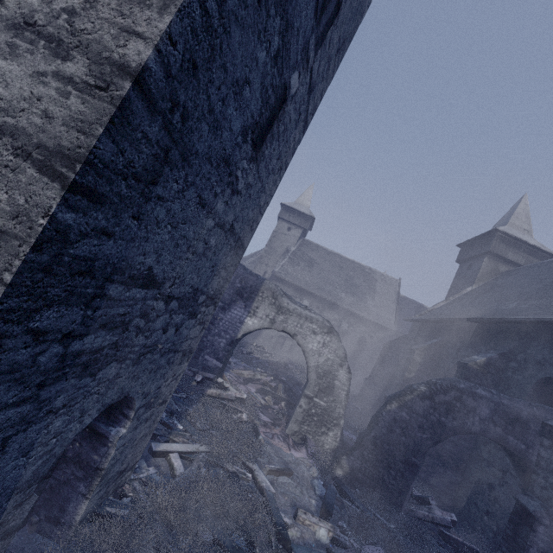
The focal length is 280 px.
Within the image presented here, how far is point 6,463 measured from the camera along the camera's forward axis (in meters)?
1.68

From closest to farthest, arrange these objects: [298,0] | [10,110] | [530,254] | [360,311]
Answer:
[10,110] → [298,0] → [530,254] → [360,311]

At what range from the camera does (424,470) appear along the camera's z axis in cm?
991

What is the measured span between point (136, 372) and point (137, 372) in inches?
0.8

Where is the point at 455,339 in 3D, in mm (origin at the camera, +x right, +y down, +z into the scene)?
(8997, 3144, 13875)

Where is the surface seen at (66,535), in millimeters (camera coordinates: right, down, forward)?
(-2352, 2905, 3104)

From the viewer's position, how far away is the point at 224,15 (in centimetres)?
172

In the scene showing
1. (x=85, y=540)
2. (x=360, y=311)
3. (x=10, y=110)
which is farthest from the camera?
(x=360, y=311)

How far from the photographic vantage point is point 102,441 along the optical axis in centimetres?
322

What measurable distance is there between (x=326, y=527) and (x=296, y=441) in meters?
3.53

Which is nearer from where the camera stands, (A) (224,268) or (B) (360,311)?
(A) (224,268)

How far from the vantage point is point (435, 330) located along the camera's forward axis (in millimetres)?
16172

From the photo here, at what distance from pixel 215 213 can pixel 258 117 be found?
108 centimetres

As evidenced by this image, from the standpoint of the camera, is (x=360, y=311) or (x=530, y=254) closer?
(x=530, y=254)

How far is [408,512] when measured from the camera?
737 centimetres

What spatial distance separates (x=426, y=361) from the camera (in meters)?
14.6

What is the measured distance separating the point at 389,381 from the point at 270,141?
19176mm

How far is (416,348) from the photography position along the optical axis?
48.2ft

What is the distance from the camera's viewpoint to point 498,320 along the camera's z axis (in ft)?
35.9

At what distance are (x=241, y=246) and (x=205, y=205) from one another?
1.77 metres

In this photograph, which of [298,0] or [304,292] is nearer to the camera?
[298,0]

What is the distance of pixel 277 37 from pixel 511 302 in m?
15.0

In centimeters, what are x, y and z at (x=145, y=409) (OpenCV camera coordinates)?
(-169, 172, 356)
